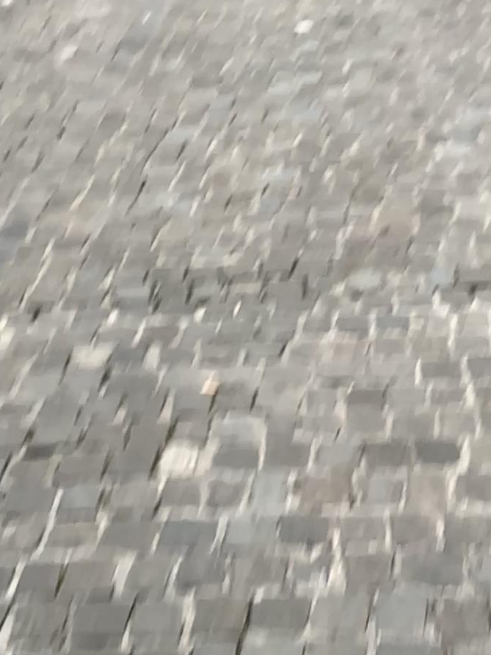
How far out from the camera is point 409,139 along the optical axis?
373 cm

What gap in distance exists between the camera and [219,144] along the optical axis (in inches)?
151

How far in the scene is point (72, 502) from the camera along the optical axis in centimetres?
225

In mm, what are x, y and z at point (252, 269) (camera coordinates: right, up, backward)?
(17, 151, -3042)

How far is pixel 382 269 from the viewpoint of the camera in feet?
9.71

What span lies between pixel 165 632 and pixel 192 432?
56 centimetres

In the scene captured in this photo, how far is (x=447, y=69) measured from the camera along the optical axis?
431cm

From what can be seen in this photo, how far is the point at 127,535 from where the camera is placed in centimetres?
216

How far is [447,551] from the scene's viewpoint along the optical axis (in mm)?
2029

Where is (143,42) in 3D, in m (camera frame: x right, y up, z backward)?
(-0.42, 1.16, -4.68)

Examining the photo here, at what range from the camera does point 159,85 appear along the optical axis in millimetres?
4285

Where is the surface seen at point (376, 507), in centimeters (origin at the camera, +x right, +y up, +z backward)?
(24, -32, -215)

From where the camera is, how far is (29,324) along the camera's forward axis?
2.91m
